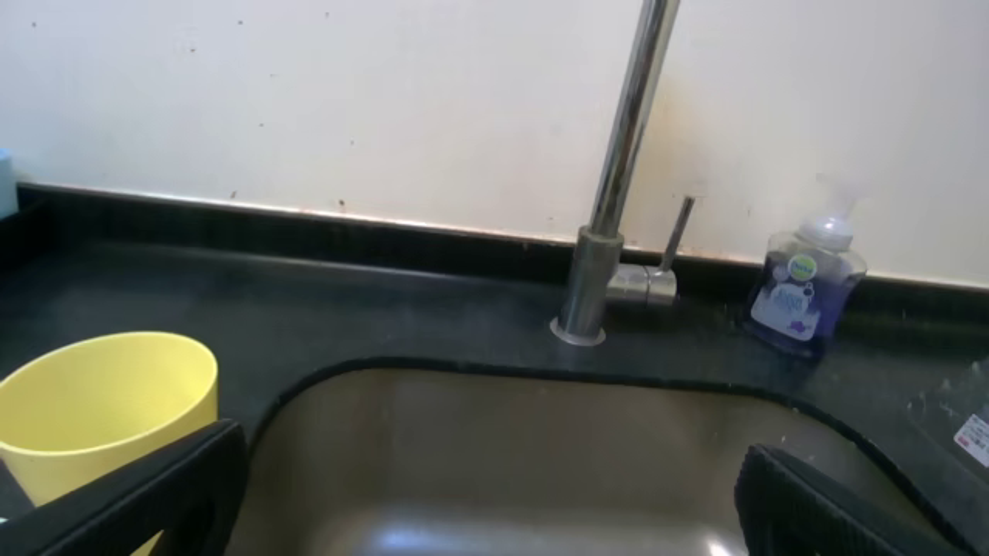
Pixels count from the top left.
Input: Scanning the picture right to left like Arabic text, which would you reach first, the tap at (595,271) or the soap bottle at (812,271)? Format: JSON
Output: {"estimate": "the soap bottle"}
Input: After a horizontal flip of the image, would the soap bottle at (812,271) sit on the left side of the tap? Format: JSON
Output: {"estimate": "yes"}
